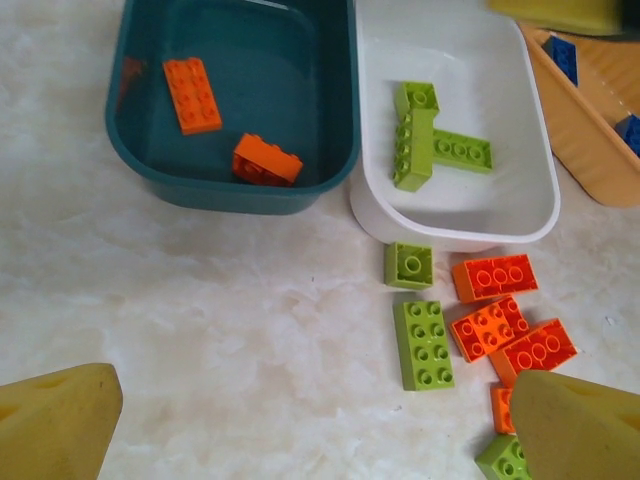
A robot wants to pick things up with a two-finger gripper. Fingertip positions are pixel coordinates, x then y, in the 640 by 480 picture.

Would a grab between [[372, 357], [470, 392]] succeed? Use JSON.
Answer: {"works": true}

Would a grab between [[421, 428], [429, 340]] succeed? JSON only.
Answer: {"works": false, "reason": "finger_hits_object"}

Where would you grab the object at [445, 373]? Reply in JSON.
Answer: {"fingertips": [[383, 301], [446, 398]]}

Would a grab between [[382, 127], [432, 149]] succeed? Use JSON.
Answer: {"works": true}

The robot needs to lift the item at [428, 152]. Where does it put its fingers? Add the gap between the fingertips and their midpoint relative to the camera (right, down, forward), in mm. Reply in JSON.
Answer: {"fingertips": [[377, 134], [436, 153]], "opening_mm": 58, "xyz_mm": [85, -89, 355]}

